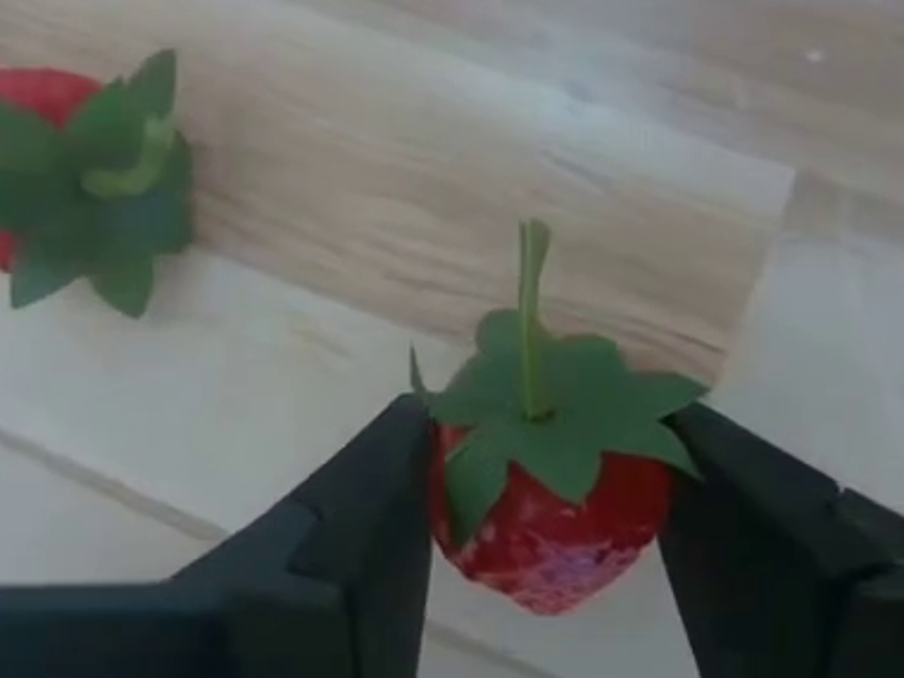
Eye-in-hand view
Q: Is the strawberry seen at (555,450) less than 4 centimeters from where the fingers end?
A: yep
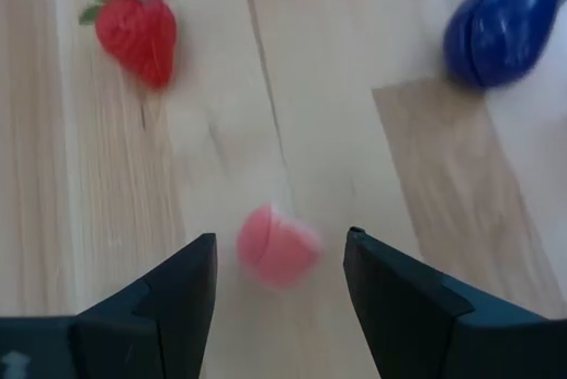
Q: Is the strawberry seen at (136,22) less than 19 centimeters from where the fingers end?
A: yep
